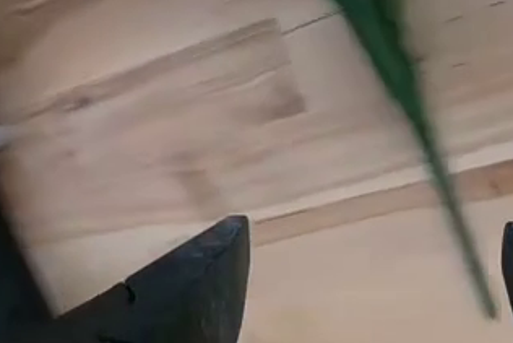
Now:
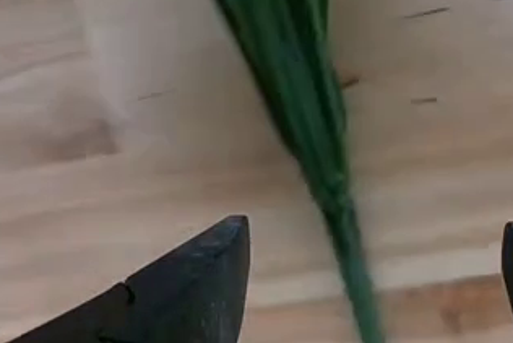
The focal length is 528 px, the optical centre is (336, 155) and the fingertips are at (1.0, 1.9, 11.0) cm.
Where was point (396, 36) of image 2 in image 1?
[440, 32]
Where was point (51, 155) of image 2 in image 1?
[272, 116]
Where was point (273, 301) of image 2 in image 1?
[396, 184]
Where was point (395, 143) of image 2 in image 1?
[448, 89]
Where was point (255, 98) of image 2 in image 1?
[375, 74]
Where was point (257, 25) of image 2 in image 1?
[372, 36]
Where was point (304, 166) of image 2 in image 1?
[403, 106]
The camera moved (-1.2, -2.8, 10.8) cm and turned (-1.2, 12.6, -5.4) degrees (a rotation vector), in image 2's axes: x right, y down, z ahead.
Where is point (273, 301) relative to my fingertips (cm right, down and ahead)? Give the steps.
In image 1: (396, 184)
Lens distortion: small
With the camera's turn undone = (396, 184) rotated by (1.2, -12.6, 5.4) degrees = (277, 173)
Parallax in y = 173 - 301 = -128 px
Pixels from centre = 173 - 155 = 18 px
Depth = (focal length · move down - pixels from centre · move ahead) / parallax = (528 · (-2.8) - 18 · 10.8) / (-128) = (-1478.4 - 194.4) / (-128) = -1672.8 / (-128) = 13.1 cm
Right of the camera = (x - centre x) · depth / focal length = (273 - 336) · 13.1 / 528 = -1.6 cm
Down from the camera = (y - centre y) · depth / focal length = (301 - 155) · 13.1 / 528 = 3.6 cm
Offset = (right, down, depth) - fingertips = (-1.6, 3.6, 13.1) - (1.0, 1.9, 11.0) = (-2.6, 1.7, 2.1) cm
Is that point where the fingertips would close? no
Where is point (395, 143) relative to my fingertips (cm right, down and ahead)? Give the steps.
In image 1: (448, 89)
Lens distortion: small
With the camera's turn undone = (448, 89) rotated by (1.2, -12.6, 5.4) degrees = (337, 85)
Parallax in x = 337 - 395 = -58 px
Pixels from centre = 337 - 336 = 1 px
Depth = (focal length · move right - pixels from centre · move ahead) / parallax = (528 · (-1.2) - 1 · 10.8) / (-58) = (-633.6 - 10.8) / (-58) = -644.4 / (-58) = 11.1 cm
Right of the camera = (x - centre x) · depth / focal length = (395 - 336) · 11.1 / 528 = 1.2 cm
Down from the camera = (y - centre y) · depth / focal length = (143 - 155) · 11.1 / 528 = -0.3 cm
Offset = (right, down, depth) - fingertips = (1.2, -0.3, 11.1) - (1.0, 1.9, 11.0) = (0.2, -2.2, 0.1) cm
Is that point where the fingertips would close? no
